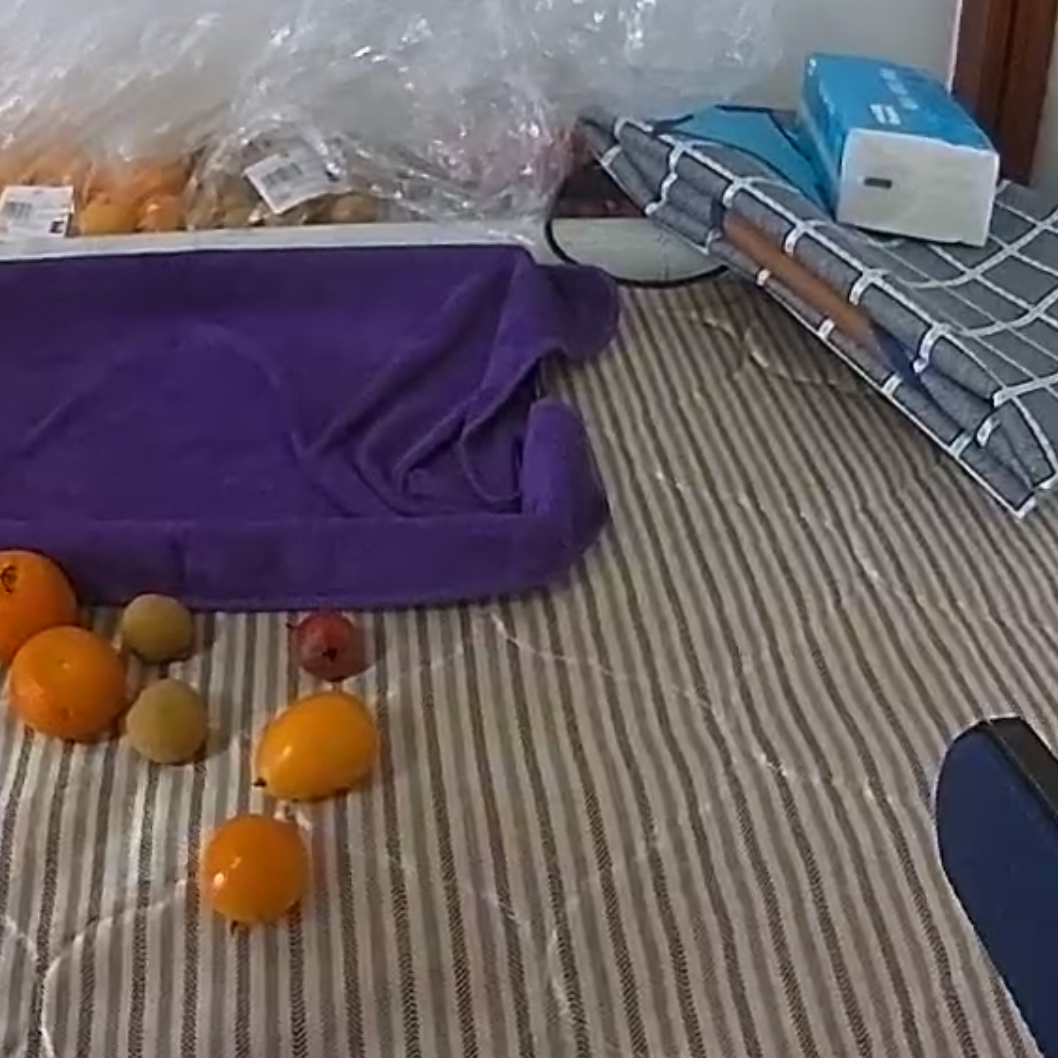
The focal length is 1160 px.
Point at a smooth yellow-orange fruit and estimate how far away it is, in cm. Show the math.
Location: (324, 745)
Endpoints: (256, 767), (375, 727)
Size in pixels = √((375 - 256)² + (767 - 727)²) = 126 px
Physical size ≈ 4.0 cm
Depth = focal length × physical size / size in pixels = 1160 × 4.0 / 126 = 36.8 cm
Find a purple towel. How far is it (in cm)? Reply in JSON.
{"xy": [200, 423], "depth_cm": 51.4}
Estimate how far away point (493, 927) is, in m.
0.319
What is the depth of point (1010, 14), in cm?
71.3
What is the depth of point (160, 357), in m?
0.557
